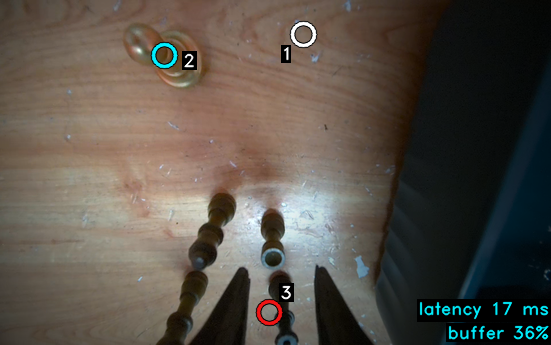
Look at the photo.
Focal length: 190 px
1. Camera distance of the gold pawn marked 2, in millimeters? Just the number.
77
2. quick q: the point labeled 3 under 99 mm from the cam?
nope
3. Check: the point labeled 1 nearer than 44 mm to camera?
nope
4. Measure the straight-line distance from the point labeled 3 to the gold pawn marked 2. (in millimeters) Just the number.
176
